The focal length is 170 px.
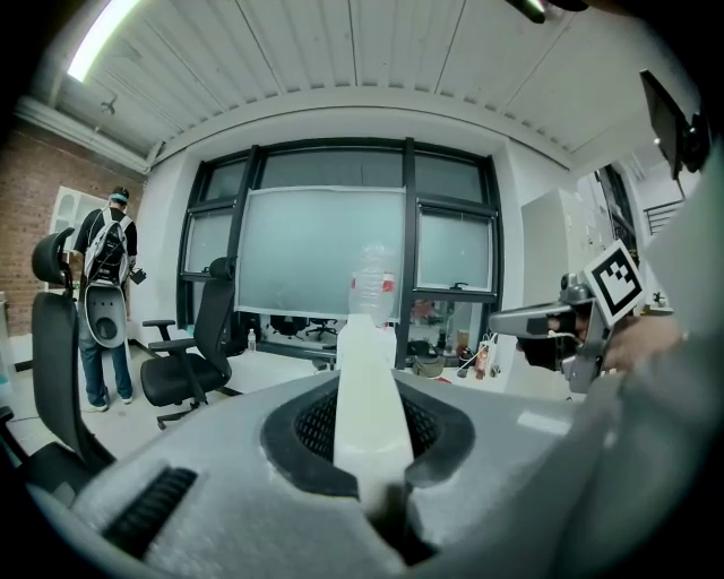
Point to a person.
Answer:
(92, 360)

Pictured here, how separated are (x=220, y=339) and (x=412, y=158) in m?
2.114

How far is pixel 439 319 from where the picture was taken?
1549 mm

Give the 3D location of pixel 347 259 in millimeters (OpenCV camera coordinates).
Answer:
(-133, -237, 1508)

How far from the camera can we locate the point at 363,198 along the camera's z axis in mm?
1495

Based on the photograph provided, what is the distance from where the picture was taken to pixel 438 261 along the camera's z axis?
147.3cm

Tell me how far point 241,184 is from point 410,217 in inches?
69.27

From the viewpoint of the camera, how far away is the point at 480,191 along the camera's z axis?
1.518 metres

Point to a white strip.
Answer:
(368, 389)

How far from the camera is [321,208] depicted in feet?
4.952

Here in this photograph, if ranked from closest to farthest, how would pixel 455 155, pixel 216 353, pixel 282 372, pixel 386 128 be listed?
pixel 216 353
pixel 282 372
pixel 386 128
pixel 455 155

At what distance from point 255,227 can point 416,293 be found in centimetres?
170.1

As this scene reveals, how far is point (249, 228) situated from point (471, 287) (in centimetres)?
228.6

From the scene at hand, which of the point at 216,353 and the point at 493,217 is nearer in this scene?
the point at 216,353

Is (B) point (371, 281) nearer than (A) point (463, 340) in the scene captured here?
Yes

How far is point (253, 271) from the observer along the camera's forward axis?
5.069ft

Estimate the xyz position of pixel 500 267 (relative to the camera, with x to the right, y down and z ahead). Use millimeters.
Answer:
(1324, -178, 1379)

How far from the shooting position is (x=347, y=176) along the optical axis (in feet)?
5.089

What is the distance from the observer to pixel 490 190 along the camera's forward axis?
1.453 m
